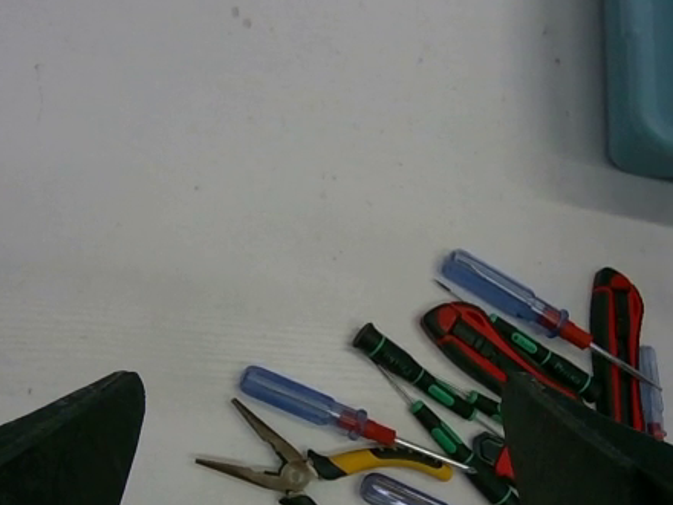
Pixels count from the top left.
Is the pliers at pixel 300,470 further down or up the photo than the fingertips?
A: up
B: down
B

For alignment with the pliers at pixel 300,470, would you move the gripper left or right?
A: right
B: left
B

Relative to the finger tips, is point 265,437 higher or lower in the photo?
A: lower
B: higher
A

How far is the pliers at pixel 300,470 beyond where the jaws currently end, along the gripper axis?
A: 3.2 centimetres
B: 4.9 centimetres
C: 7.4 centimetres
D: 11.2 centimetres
C

